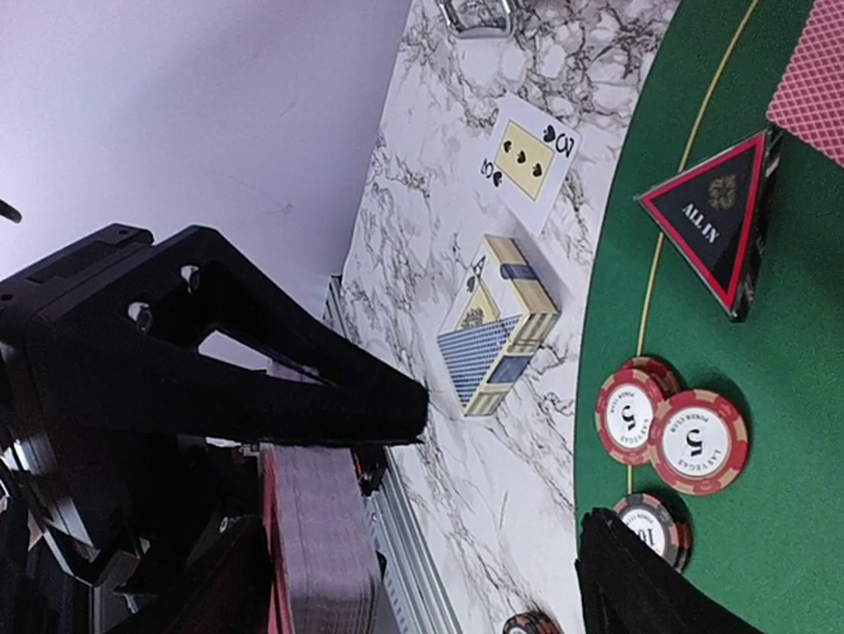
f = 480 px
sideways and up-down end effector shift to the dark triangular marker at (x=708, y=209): 4.0 in to the right, 2.0 in up
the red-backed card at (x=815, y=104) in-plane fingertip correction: 5.1 in to the right, 3.7 in up
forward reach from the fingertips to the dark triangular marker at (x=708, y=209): 3.4 in
